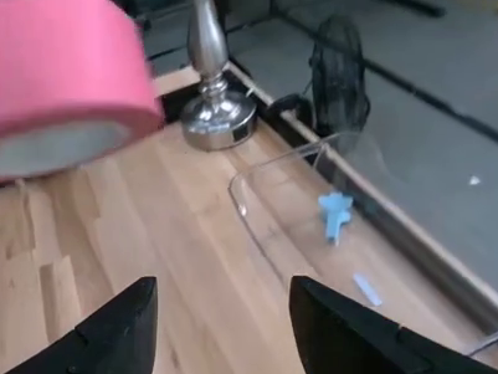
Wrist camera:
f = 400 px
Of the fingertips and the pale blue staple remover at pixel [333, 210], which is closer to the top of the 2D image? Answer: The pale blue staple remover at pixel [333, 210] is nearer the top of the 2D image than the fingertips.
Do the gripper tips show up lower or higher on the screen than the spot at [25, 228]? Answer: In the picture, the gripper tips appear lower than the spot at [25, 228].
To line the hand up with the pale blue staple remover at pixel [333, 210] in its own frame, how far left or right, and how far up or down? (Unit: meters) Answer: Shift 0.15 m to the right and 0.09 m down.
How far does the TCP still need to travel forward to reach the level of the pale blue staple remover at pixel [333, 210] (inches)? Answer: Close to 13 in.
